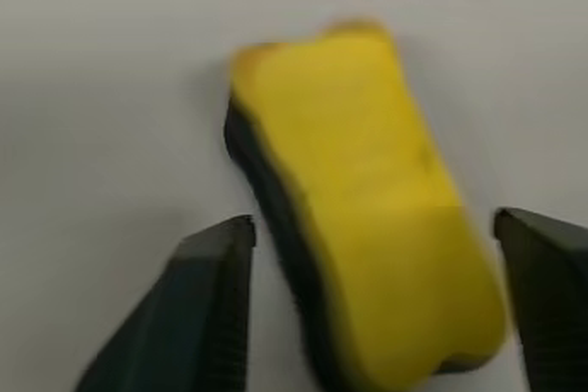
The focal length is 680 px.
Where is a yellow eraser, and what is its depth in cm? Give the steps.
Pixel: (358, 224)
Edges: (299, 42), (427, 376)
Apparent span = sqrt((427 - 299)^2 + (376 - 42)^2) = 358 px
Real span ≈ 6.3 cm
Depth = focal length * real span / apparent span = 680 * 6.3 / 358 = 12.0 cm
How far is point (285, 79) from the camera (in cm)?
12.1
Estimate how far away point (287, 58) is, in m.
0.122
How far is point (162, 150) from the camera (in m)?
0.136
